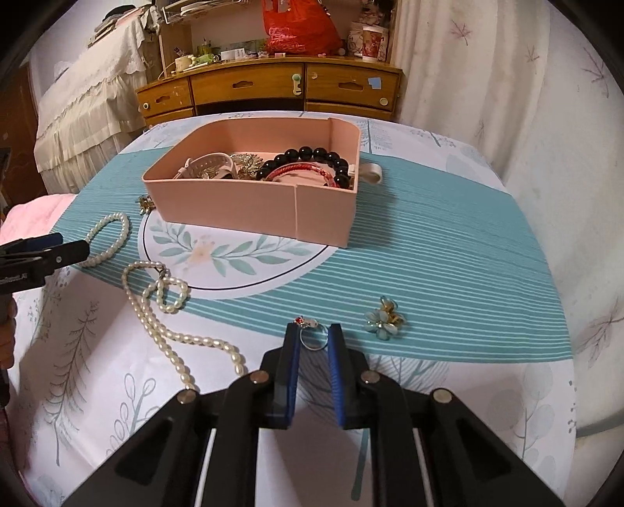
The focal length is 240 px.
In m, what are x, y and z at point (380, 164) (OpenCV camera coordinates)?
(0.077, -0.117, 0.242)

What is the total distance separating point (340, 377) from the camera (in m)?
0.077

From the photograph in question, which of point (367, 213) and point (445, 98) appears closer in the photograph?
point (367, 213)

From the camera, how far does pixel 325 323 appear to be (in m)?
0.136

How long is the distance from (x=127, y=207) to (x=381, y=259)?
266 millimetres

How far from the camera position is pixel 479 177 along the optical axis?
0.251 metres

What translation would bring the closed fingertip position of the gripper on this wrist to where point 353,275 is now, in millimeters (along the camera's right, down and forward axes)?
(26, -33, 26)

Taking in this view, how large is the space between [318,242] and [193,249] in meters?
0.095

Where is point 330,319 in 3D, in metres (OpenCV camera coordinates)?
(0.011, 0.030, 0.137)

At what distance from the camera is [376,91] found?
66.4 centimetres

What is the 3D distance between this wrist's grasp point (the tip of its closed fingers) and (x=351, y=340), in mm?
21

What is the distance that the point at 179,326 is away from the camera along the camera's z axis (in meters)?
0.130

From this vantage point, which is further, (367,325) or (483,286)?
(483,286)

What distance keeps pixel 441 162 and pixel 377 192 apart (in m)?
0.141

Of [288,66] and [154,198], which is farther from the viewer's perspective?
[288,66]

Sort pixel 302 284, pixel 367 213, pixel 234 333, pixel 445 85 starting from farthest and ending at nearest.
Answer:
pixel 445 85
pixel 367 213
pixel 302 284
pixel 234 333

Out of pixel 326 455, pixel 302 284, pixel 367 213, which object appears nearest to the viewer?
pixel 326 455

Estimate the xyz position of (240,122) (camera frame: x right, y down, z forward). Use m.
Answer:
(-0.079, -0.161, 0.220)

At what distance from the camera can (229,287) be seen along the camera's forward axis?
14.8 cm

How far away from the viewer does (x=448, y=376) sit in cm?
11.5

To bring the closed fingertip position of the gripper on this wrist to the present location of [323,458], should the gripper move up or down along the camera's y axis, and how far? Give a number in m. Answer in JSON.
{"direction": "down", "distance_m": 0.057}

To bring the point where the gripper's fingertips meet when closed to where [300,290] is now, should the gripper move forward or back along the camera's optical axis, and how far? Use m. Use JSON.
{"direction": "forward", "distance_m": 0.019}

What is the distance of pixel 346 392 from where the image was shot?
0.071 meters

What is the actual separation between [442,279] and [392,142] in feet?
0.731

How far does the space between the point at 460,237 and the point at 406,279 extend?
78 mm

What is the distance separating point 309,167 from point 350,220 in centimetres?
7.4

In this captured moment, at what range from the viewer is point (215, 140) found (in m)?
0.229
